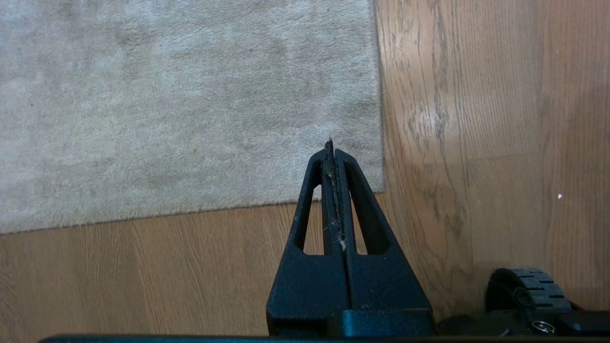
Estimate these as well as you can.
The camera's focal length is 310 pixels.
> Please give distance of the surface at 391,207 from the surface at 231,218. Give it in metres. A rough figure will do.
about 0.30 metres
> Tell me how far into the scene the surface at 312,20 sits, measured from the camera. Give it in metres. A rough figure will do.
about 0.53 metres
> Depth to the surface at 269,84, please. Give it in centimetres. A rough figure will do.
about 54 centimetres
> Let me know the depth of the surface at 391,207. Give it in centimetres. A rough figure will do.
about 57 centimetres
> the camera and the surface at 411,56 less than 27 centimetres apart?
no
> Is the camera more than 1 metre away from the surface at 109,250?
no
